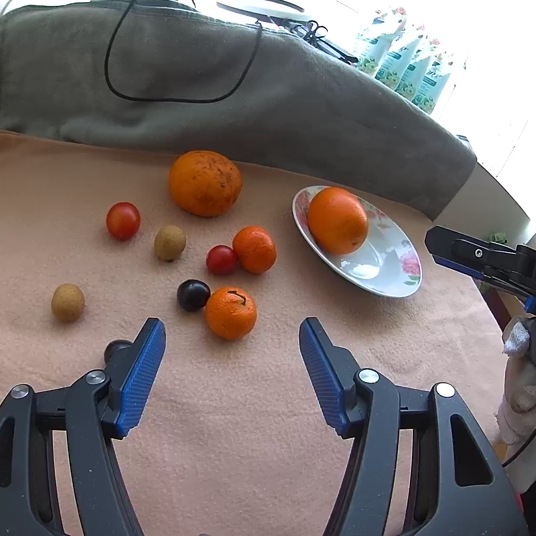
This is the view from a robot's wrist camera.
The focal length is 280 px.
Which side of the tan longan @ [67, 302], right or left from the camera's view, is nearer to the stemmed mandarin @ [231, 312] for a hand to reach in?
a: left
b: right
b
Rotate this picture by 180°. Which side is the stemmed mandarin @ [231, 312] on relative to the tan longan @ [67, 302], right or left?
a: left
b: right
a
